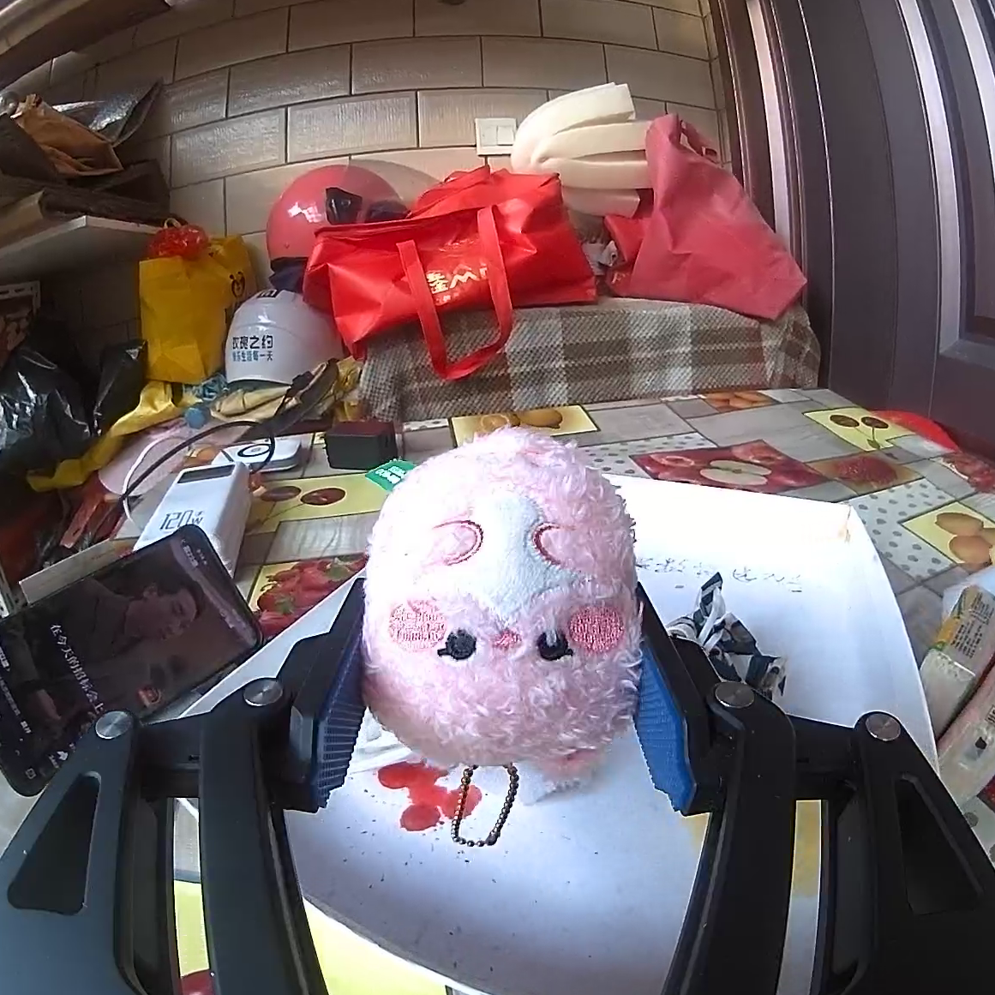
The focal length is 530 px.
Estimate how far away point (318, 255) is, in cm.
68.5
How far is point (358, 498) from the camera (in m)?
0.445
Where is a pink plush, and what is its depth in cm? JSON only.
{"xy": [500, 574], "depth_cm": 9.0}
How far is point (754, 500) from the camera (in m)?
0.306
